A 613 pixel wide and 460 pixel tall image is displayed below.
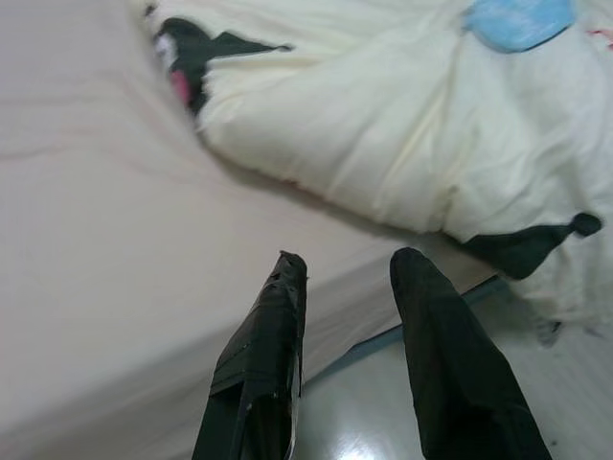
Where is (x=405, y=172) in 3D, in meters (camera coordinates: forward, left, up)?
(0.361, -0.088, 0.054)

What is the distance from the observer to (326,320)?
1.294 ft

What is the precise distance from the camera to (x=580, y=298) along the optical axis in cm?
38.7

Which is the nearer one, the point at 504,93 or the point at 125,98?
the point at 504,93

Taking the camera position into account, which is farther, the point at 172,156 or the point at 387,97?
the point at 172,156

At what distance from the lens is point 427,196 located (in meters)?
0.363

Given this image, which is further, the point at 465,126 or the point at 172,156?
the point at 172,156

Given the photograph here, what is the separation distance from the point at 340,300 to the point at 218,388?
31.9 centimetres

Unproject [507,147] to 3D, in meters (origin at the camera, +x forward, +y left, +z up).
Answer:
(0.330, -0.167, 0.072)

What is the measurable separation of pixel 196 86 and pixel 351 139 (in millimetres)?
199

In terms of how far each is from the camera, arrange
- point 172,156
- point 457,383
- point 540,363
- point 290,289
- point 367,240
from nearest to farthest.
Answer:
1. point 457,383
2. point 290,289
3. point 367,240
4. point 172,156
5. point 540,363

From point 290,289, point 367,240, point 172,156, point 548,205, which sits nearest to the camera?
point 290,289

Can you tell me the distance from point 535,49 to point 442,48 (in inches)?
3.31

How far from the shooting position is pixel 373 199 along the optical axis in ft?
1.221

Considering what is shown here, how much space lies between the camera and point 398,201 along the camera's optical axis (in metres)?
0.368

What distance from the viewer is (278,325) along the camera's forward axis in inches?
2.88

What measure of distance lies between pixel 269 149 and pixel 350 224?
113 millimetres

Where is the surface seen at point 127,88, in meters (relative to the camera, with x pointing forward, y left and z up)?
(0.536, 0.252, 0.198)

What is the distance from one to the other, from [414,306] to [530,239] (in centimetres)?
32.3

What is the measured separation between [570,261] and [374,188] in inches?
7.54

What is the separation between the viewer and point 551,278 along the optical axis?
378mm

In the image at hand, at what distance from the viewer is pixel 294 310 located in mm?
80

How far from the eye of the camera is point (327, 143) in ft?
1.226
